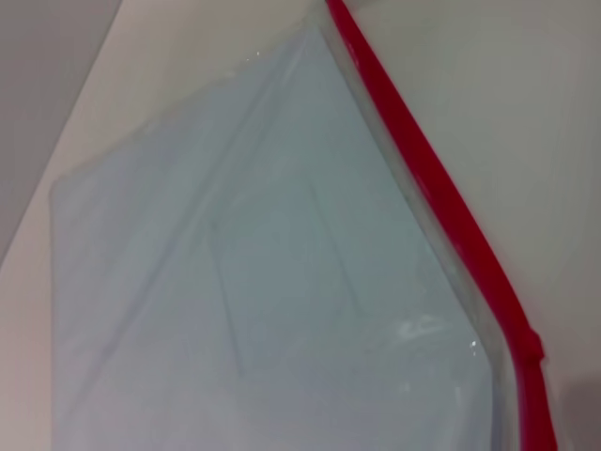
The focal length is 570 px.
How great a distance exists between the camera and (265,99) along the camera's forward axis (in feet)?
1.092

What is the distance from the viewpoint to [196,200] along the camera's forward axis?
12.56 inches

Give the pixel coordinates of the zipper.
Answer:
(441, 207)

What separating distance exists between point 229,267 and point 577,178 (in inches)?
6.21

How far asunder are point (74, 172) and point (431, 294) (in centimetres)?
27.5

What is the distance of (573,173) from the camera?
8.59 inches

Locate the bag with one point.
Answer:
(273, 291)

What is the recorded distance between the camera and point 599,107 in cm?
22.6

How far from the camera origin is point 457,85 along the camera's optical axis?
0.266m

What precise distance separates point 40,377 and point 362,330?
188 millimetres

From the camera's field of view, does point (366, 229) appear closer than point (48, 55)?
Yes

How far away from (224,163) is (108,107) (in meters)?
0.138

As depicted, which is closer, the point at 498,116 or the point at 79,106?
the point at 498,116

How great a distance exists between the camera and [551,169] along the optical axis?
223 mm

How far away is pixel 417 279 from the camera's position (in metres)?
0.229

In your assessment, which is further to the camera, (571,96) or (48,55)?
(48,55)

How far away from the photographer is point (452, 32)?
28.4cm

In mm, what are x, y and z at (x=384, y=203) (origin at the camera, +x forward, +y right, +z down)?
(254, 40, -11)

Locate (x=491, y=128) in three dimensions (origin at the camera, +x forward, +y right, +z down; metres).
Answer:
(0.246, 0.084, -0.043)
